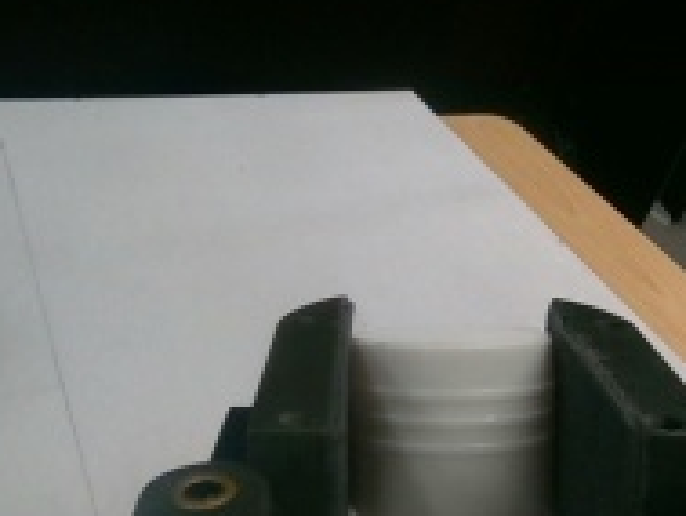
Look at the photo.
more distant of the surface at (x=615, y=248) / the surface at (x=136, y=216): the surface at (x=615, y=248)
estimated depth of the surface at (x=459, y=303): 406 mm
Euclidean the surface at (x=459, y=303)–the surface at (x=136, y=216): 173 mm
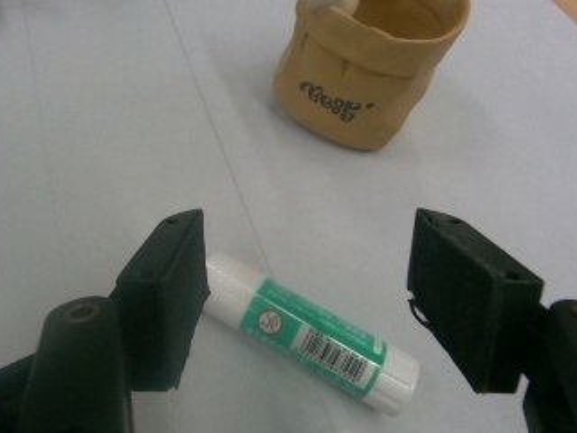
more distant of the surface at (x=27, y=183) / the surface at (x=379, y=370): the surface at (x=27, y=183)
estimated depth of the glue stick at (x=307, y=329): 154 mm
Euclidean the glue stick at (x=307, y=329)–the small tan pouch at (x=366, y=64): 118 mm
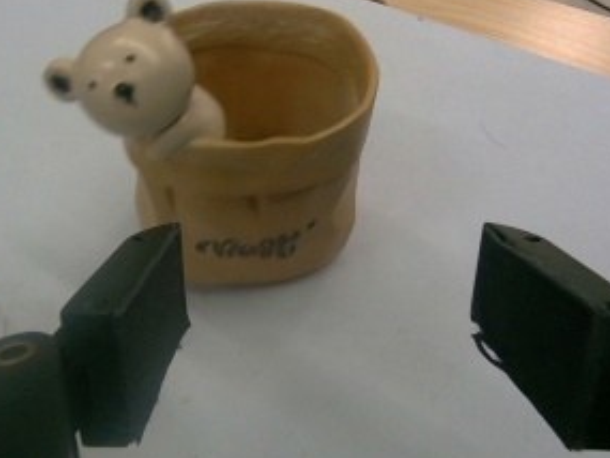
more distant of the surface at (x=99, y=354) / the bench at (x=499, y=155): the bench at (x=499, y=155)
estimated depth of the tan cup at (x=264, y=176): 125 mm
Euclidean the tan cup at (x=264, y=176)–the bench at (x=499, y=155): 142 mm
